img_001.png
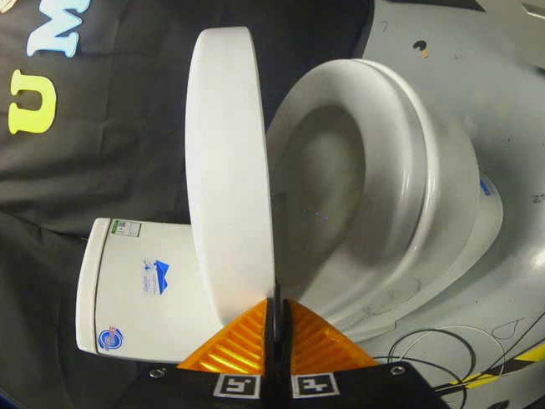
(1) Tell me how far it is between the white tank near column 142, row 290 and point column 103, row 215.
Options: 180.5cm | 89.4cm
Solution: 89.4cm
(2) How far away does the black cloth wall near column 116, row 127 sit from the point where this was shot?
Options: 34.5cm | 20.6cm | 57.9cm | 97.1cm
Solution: 97.1cm
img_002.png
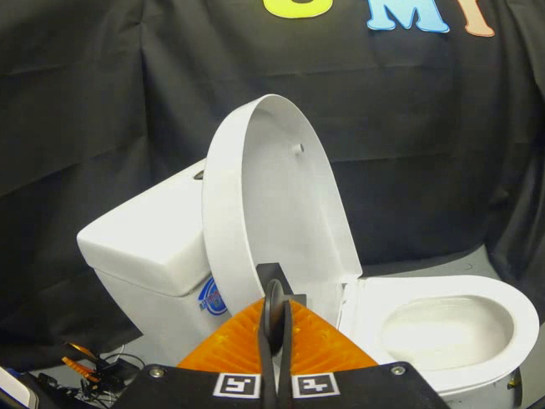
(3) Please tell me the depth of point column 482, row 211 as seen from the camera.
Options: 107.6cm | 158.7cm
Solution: 107.6cm
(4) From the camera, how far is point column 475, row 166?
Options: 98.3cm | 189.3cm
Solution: 98.3cm
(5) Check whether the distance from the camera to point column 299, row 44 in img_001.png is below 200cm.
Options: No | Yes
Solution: Yes
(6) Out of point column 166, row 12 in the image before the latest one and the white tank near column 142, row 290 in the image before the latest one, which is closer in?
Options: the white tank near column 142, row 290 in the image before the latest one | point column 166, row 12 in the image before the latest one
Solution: the white tank near column 142, row 290 in the image before the latest one
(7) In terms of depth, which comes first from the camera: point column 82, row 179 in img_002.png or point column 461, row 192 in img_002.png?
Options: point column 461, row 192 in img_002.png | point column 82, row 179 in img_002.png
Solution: point column 82, row 179 in img_002.png
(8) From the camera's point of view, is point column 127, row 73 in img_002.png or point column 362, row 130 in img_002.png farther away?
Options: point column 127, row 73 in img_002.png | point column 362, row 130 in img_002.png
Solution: point column 362, row 130 in img_002.png
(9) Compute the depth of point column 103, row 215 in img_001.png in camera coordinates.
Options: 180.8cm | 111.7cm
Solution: 111.7cm
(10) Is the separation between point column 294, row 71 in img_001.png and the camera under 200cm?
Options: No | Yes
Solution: Yes
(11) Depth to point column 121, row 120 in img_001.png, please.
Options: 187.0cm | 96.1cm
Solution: 96.1cm
